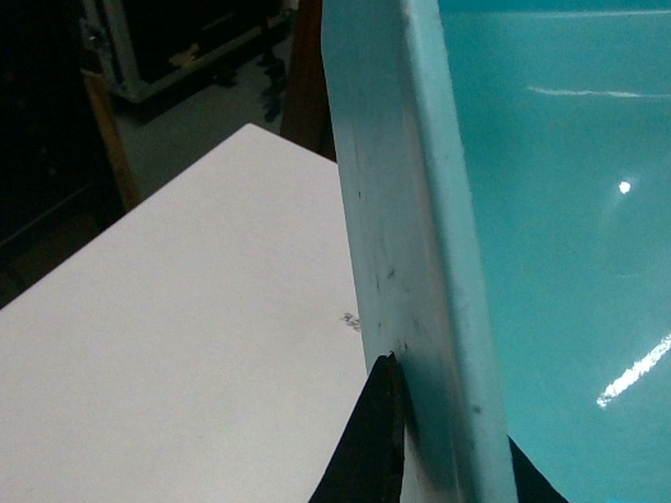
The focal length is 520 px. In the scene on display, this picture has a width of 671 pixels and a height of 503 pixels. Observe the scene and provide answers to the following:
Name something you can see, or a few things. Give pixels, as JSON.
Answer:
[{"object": "dark equipment case", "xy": [182, 13]}]

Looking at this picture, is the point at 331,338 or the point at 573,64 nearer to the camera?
the point at 573,64

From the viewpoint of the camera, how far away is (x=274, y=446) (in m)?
0.375

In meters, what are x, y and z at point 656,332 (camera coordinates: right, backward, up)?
(0.099, -0.154, -0.025)

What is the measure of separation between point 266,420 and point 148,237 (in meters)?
0.219

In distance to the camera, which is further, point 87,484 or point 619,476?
point 87,484

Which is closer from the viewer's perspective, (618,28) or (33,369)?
(618,28)

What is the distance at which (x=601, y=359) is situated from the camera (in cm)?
14.9

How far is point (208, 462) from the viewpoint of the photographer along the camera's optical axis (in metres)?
0.365

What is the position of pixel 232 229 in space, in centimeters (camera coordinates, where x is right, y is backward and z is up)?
(-10.1, -51.2, 2.1)

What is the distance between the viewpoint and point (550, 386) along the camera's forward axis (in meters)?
0.144

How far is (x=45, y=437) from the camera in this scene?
371 mm

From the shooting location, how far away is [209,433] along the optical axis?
37.9cm

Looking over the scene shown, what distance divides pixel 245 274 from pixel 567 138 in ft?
1.168

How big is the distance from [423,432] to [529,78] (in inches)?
5.08

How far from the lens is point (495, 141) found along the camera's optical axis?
157mm

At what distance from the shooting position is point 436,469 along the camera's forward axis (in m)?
0.072

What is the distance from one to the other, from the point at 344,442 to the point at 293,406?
33.5 centimetres
